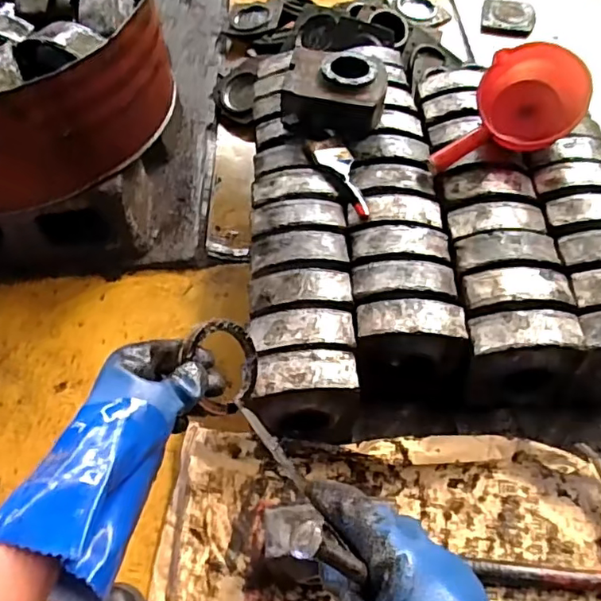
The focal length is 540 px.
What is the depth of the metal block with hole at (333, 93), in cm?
100.3
